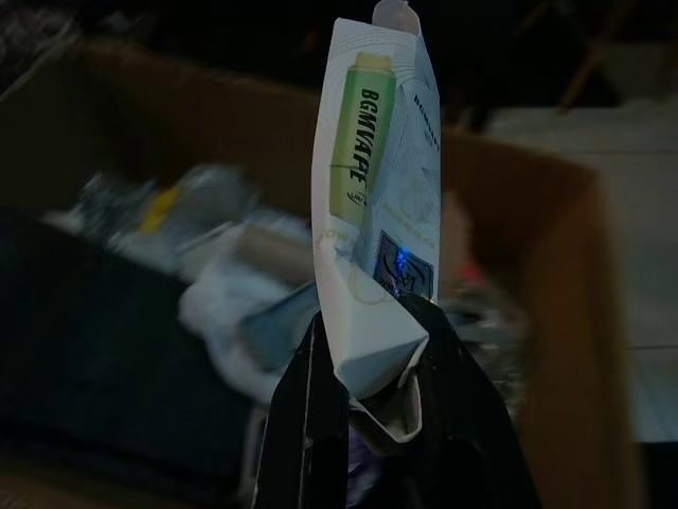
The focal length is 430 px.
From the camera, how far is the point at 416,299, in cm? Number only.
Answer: 8.9
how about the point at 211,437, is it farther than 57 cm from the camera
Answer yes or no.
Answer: no
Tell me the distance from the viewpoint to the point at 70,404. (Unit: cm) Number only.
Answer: 27.0
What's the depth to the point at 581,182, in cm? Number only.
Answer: 28.6
